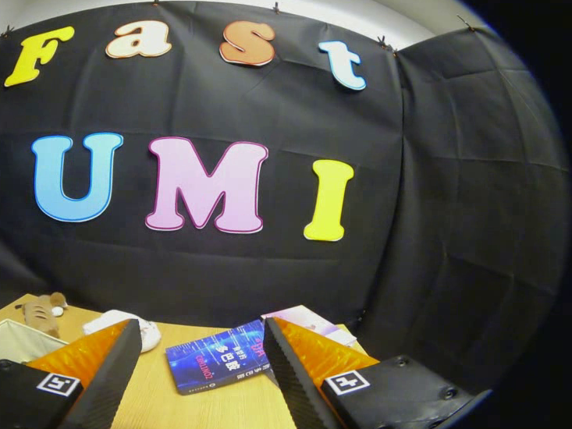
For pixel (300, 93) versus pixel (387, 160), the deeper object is pixel (387, 160).
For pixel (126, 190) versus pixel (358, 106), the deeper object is pixel (358, 106).
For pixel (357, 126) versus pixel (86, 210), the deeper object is pixel (357, 126).
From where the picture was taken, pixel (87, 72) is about 0.545 meters away.
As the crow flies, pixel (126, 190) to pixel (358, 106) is 0.880 meters.
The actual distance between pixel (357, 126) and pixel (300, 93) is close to 0.244 meters.
